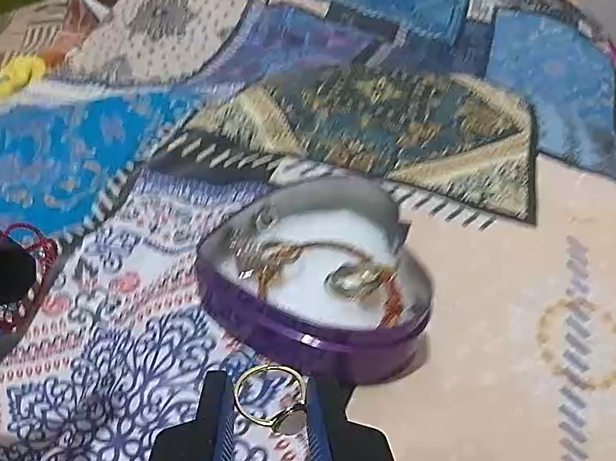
Prompt: Planning a pinch grasp on the purple heart-shaped tin at column 318, row 334: how wide is it in cm?
Response: 8.8

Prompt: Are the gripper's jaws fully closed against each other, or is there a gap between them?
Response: There is a gap between them

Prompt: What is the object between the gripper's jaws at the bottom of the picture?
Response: It is a gold-coloured ring.

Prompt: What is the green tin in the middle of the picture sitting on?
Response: The tin is purple, not green, and it sits on a patterned cloth.

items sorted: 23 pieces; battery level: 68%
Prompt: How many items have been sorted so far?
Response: 23 pieces

